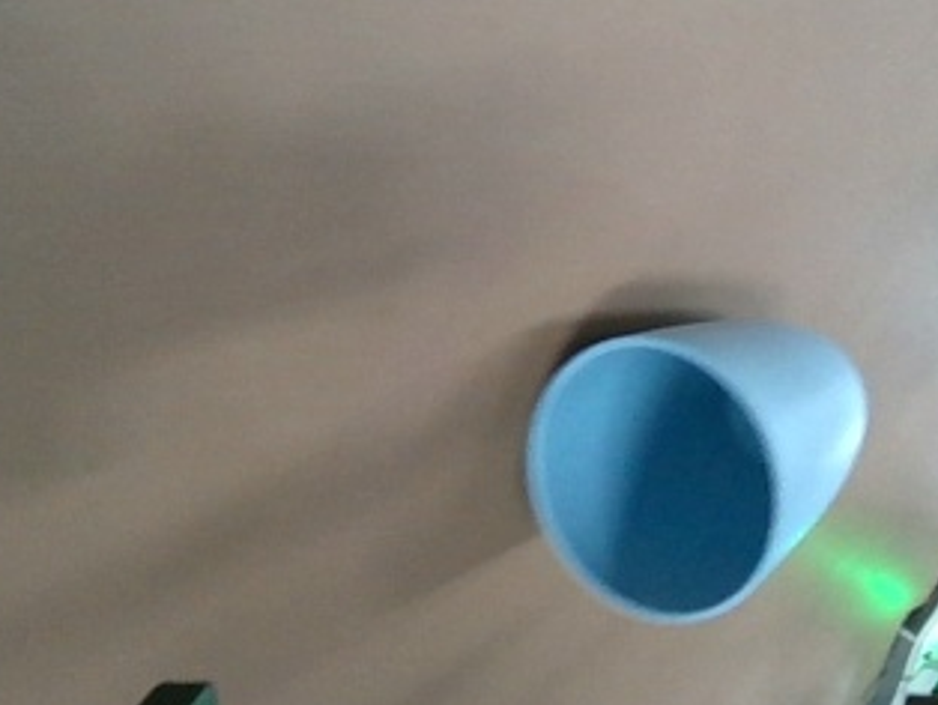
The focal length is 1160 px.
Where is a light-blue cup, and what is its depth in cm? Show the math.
Pixel: (688, 455)
Opposite edges: (527, 471), (849, 471)
Apparent size = 849 - 527 = 322 px
Actual size ≈ 9.9 cm
Distance from the camera = focal length · actual size / apparent size = 1160 · 9.9 / 322 = 35.7 cm
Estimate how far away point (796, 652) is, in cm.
69.0
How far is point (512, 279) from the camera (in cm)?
29.0
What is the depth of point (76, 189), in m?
0.18
